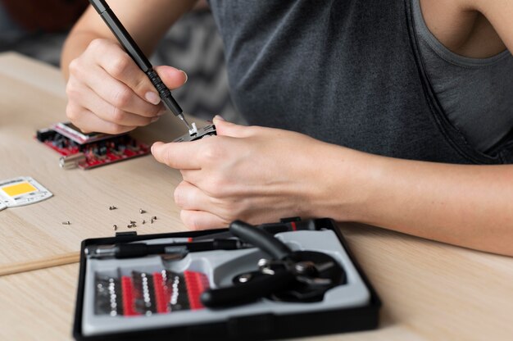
Between the screwdriver at (161,249) and the circuit board component at (89,147), which is further from where the shot was taken?
the circuit board component
How long is the circuit board component at (89,147) in reality?
104 millimetres
